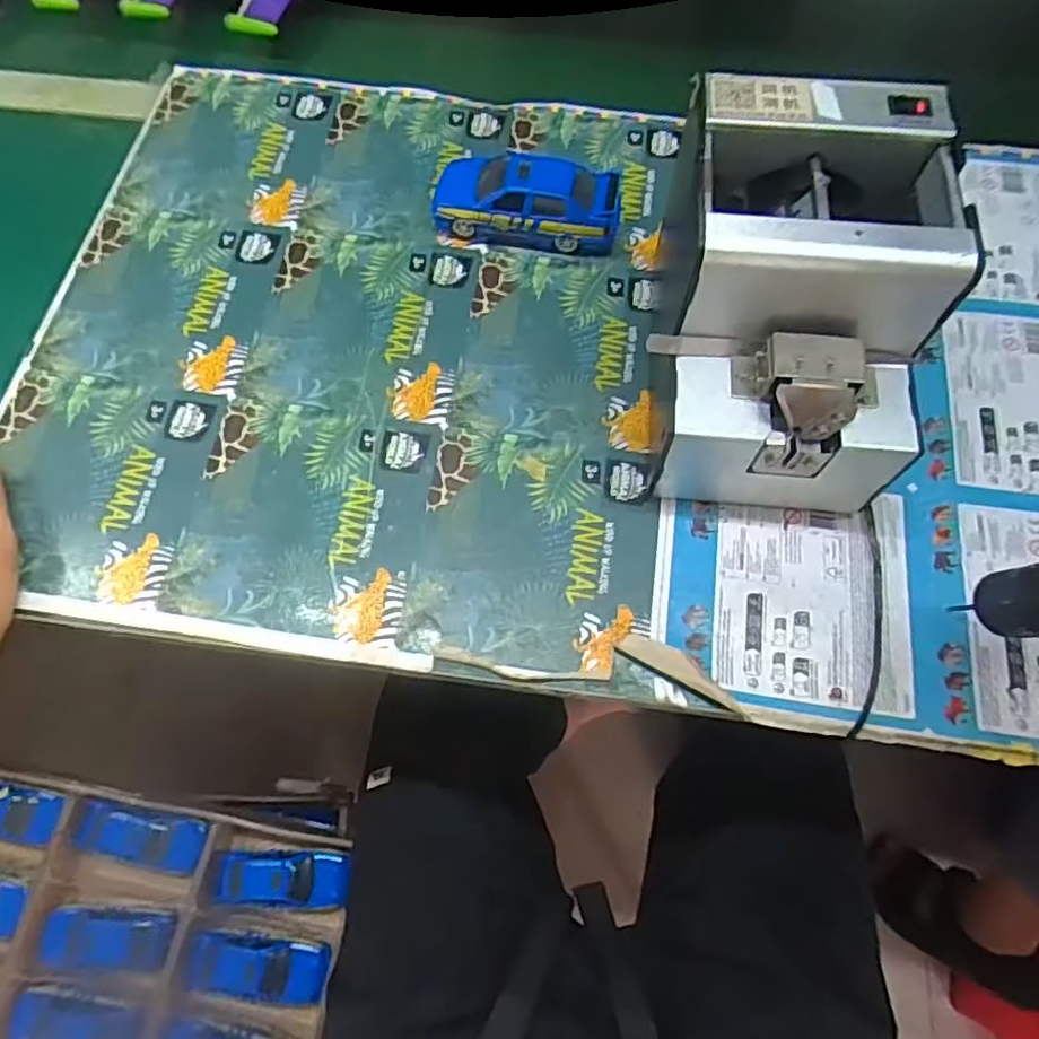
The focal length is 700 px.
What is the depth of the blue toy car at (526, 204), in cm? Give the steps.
Edge pixels: (434, 189), (619, 215)
Physical size ≈ 13.0 cm
Size in the image = √((619 − 434)² + (215 − 189)²) = 187 px
Distance = focal length × physical size / size in the image = 700 × 13.0 / 187 = 48.7 cm
